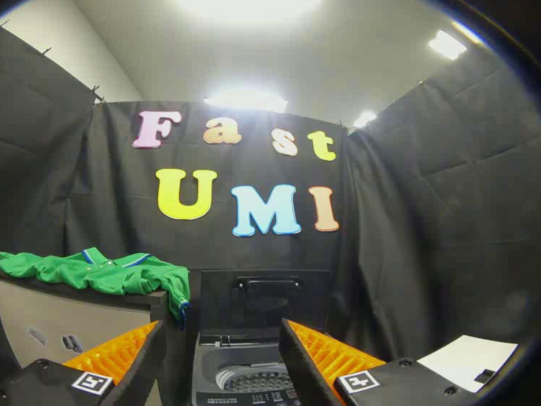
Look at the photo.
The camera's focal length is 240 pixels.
Input: Depth of the cabinet at [70, 323] from the viewer? Reply in plain English.
Output: Along the camera's viewing axis, the cabinet at [70, 323] is 19.2 cm out.
Input: How far is the green shirt at [98, 271] from where the picture was taken? Reply in plain English.
Output: The distance between the lens and the green shirt at [98, 271] is 28.9 cm.
Input: Give an estimate of the distance between the washing machine at [249, 402] and the green shirt at [98, 271]. Reply in plain English.
Output: The Euclidean distance from the washing machine at [249, 402] to the green shirt at [98, 271] measures 37.3 cm.
Input: How far away from the viewer does the washing machine at [249, 402] sit? Reply in plain English.
Output: Seen from the camera, the washing machine at [249, 402] lies at a depth of 25.9 cm.
Input: Camera distance of the spot at pixel [241, 354]? Reply in plain English.
Output: The distance between the lens and the spot at pixel [241, 354] is 46.2 cm.
Input: How far away from the viewer does the spot at pixel [363, 93] sit? Reply in plain English.
Output: The distance from the camera to the spot at pixel [363, 93] comes out to 278.1 cm.
